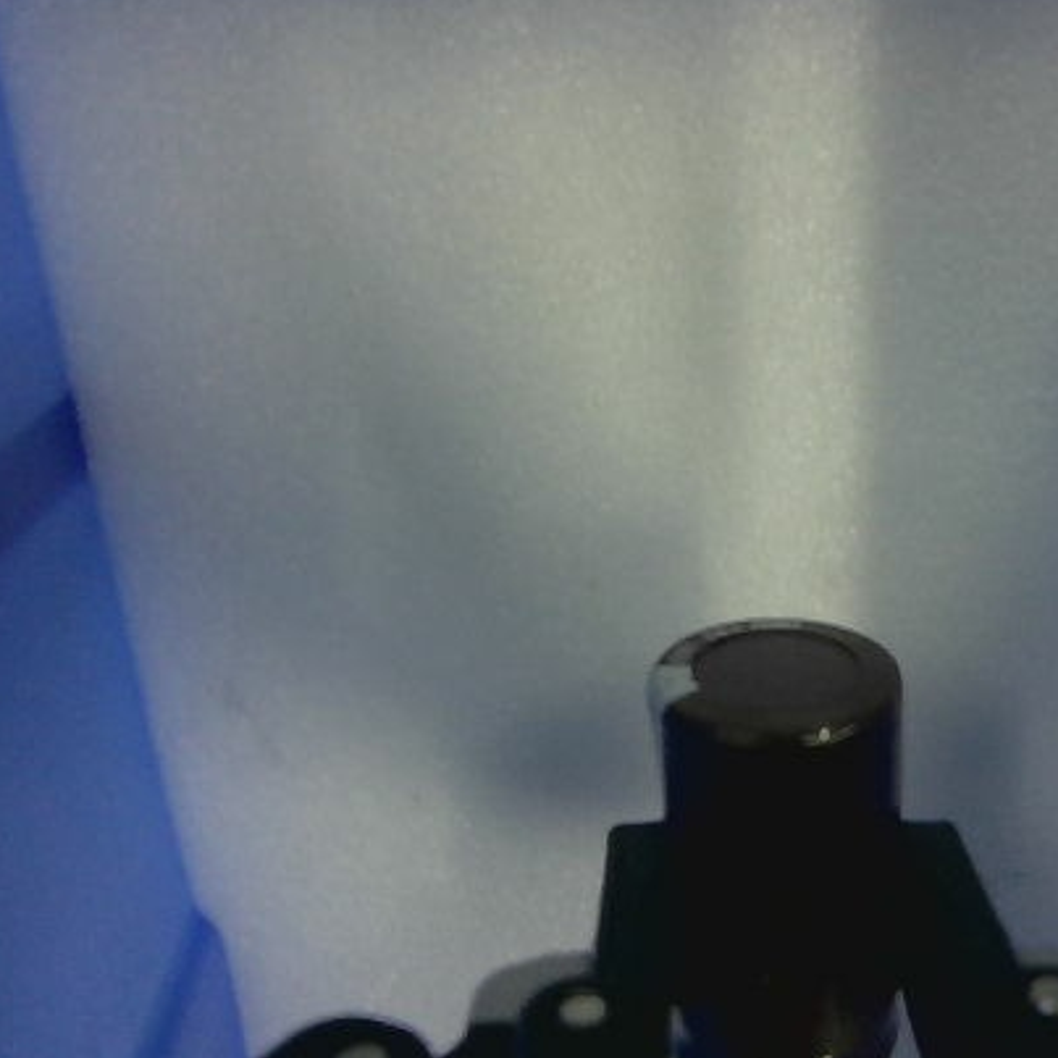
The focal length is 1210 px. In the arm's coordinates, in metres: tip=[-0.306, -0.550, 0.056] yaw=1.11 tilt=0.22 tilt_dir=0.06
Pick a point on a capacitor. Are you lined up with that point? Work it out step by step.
Capacitor: at (775, 778)
Spot straight below the gripper: (783, 897)
Error right in the image: about -0.003 m
Error up in the image: about 0.027 m
Image right, in the arm's axes = (cos(yaw), sin(yaw)) = (cos(1.11), sin(1.11)) = (0.445, 0.896)
Image up, in the arm's axes = (-sin(yaw), cos(yaw)) = (-0.896, 0.445)
Move = error right * image right + error up * image up = -0.003 * (0.445, 0.896) + 0.027 * (-0.896, 0.445) = (-0.026, 0.009) m
Goal = tip + move = (-0.306, -0.550) + (-0.026, 0.009) = (-0.332, -0.541) m
Distance to move = sqrt((-0.026)^2 + 0.009^2) = 0.028 m
Lined up (within 0.02 m)? 0.028 >= 0.02, so no
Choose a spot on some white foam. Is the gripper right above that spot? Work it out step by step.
White foam: at (636, 263)
Spot straight below the gripper: (783, 897)
Error right in the image: about -0.014 m
Error up in the image: about 0.078 m
Image right, in the arm's axes = (cos(yaw), sin(yaw)) = (cos(1.11), sin(1.11)) = (0.445, 0.896)
Image up, in the arm's axes = (-sin(yaw), cos(yaw)) = (-0.896, 0.445)
Move = error right * image right + error up * image up = -0.014 * (0.445, 0.896) + 0.078 * (-0.896, 0.445) = (-0.076, 0.022) m
Goal = tip + move = (-0.306, -0.550) + (-0.076, 0.022) = (-0.382, -0.528) m
Distance to move = sqrt((-0.076)^2 + 0.022^2) = 0.079 m
Lined up (within 0.02 m)? 0.079 >= 0.02, so no
